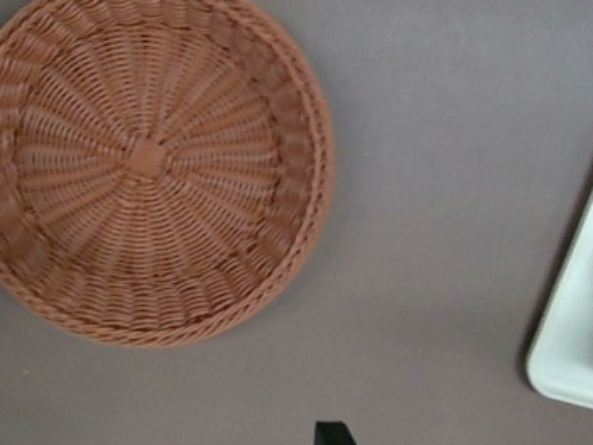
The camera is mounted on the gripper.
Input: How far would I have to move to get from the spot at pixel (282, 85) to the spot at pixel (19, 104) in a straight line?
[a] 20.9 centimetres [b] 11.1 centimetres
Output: [a]
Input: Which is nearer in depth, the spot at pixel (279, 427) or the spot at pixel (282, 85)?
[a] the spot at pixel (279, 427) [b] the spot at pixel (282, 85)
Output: [b]
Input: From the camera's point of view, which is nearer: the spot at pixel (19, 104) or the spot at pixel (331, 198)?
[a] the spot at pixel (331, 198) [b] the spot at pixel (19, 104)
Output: [b]
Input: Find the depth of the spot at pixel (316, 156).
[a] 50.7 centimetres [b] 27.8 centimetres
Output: [a]
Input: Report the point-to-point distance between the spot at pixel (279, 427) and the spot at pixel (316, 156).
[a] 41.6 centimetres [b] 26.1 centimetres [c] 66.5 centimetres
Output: [b]
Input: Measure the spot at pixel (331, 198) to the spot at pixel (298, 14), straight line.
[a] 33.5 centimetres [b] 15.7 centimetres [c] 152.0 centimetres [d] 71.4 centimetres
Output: [b]
